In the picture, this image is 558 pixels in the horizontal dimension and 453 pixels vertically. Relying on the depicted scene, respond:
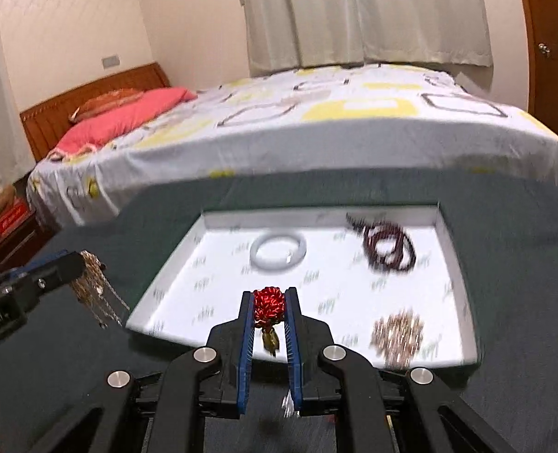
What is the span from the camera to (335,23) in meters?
1.43

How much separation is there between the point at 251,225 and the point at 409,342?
0.26 m

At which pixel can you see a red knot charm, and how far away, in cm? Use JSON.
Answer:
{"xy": [268, 307], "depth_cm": 12.0}

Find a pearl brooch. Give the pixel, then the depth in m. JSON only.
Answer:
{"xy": [397, 333], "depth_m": 0.213}

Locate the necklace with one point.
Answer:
(95, 289)

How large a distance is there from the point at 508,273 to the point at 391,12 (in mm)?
1764

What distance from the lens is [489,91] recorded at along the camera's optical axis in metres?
1.37

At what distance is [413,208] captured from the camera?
1.039ft

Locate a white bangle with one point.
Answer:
(279, 249)

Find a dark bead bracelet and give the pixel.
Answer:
(388, 243)

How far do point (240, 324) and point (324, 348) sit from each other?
0.104 feet

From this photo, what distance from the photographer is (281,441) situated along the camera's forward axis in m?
0.17

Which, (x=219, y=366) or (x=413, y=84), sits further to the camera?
(x=413, y=84)

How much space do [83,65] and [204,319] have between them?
202.8cm

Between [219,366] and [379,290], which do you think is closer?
[219,366]

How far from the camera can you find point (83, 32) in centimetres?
125.7

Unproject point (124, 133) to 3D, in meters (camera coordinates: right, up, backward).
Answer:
(-0.738, 0.451, -1.166)

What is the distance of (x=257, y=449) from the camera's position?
0.16 meters

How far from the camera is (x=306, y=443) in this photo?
161 mm

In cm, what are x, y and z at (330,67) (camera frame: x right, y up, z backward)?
(34.8, 105.3, -164.0)

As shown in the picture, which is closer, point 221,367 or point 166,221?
point 221,367

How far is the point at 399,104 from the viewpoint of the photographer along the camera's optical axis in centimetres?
57.7
